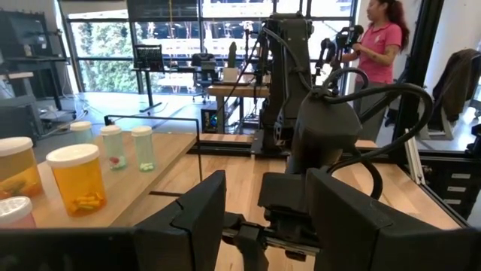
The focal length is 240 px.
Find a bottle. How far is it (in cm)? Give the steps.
Pixel: (143, 131)
Edge pixels: (141, 126), (145, 171)
Span in pixels = √((145 − 141)² + (171 − 126)²) = 45 px
Actual span ≈ 6.5 cm
Depth = focal length × actual span / span in pixels = 240 × 6.5 / 45 = 34.7 cm
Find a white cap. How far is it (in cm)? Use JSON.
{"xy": [69, 156], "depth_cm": 23.7}
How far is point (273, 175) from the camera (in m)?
0.233
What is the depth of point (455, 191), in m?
0.697
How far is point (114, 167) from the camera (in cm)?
35.2
